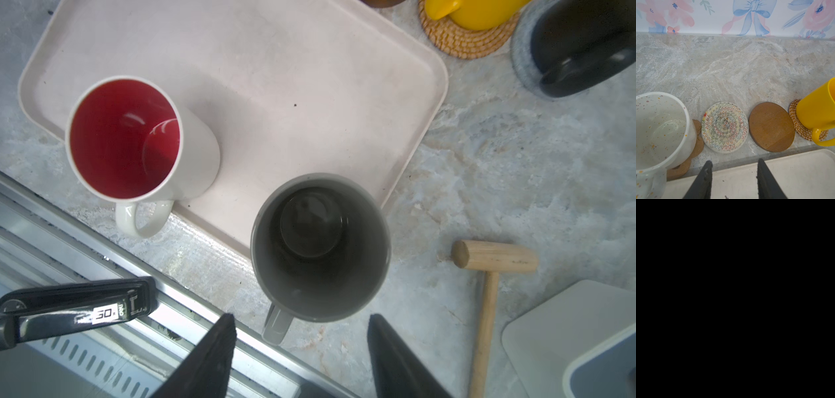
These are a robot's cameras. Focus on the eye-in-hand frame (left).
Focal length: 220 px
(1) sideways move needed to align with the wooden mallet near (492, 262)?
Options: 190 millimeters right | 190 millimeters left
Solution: 190 millimeters right
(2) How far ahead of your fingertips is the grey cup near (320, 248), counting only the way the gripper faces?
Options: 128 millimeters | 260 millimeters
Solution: 128 millimeters
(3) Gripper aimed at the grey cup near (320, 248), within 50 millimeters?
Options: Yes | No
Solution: No
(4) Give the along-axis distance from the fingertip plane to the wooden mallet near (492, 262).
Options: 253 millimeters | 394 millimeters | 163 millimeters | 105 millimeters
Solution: 105 millimeters
